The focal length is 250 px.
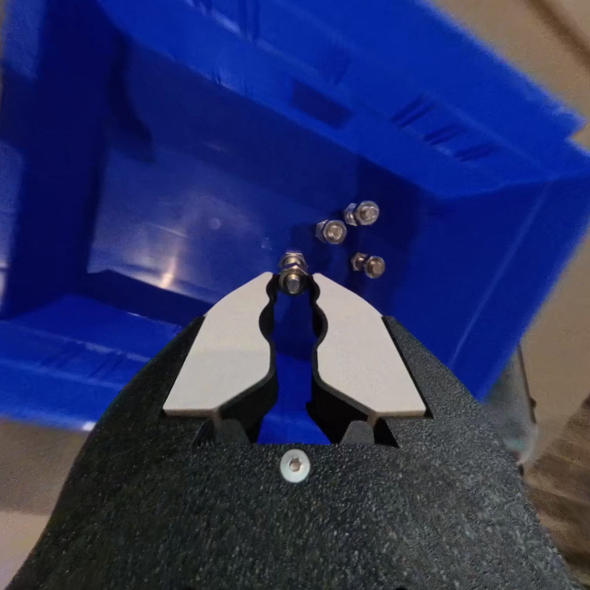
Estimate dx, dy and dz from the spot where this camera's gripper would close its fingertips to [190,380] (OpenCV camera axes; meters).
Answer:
(-0.029, 0.034, -0.073)

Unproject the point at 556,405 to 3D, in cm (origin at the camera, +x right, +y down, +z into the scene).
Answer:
(32.1, 13.6, 30.5)

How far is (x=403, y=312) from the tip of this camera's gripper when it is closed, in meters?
0.131

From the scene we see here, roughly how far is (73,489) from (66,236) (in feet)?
0.603

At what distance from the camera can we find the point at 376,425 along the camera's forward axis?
0.062 m

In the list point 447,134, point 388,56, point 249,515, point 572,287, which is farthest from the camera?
point 572,287

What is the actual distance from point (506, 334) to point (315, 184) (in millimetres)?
163

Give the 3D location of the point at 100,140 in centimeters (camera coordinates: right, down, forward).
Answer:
(-13.3, -10.5, 16.9)

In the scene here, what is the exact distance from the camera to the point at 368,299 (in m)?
0.231

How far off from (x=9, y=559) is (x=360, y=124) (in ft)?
1.647

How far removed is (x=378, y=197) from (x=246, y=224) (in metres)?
0.111

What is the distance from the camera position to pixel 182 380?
7.0 cm

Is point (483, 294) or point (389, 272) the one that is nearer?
point (483, 294)

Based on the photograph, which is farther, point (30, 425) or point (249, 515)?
point (30, 425)

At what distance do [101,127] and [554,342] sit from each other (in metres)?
0.469

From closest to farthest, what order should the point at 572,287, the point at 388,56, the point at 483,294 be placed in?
1. the point at 388,56
2. the point at 483,294
3. the point at 572,287

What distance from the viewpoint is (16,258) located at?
14.2 centimetres

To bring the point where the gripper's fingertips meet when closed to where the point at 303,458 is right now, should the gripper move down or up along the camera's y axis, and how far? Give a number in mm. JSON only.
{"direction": "down", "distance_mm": 43}

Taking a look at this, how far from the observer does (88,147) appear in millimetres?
164

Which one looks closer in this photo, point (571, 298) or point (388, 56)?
point (388, 56)

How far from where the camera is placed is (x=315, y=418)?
0.172 meters

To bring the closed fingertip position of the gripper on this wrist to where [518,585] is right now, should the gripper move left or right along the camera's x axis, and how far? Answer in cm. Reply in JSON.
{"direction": "right", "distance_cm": 3.3}

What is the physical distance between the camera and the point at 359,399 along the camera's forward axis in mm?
65

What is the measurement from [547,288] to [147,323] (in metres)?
0.265

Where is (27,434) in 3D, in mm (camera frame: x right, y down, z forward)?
(-235, 122, 218)

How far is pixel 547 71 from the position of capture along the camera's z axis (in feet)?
0.655

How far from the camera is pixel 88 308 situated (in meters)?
0.187
